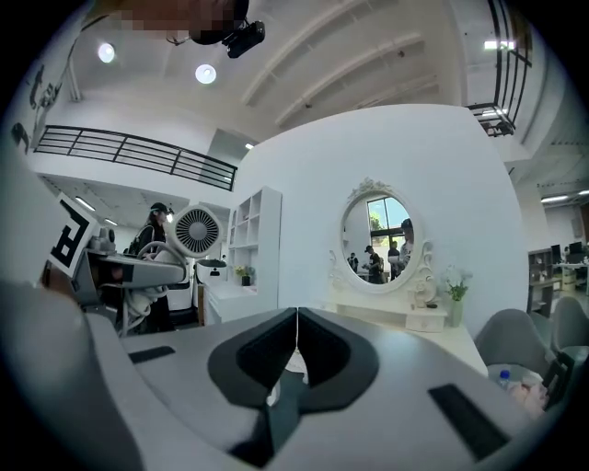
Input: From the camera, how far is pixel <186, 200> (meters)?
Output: Roughly 2.65 m.
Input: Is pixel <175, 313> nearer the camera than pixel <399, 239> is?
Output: No.
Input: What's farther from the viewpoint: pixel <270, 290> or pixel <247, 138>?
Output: Pixel <247, 138>.
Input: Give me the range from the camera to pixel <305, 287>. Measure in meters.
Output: Roughly 1.14 m.
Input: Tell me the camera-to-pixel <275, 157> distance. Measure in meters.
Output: Roughly 1.94 m.
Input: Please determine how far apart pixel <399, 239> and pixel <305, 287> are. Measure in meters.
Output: Roughly 0.80 m.
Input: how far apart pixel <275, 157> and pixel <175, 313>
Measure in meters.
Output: Roughly 2.86 m.
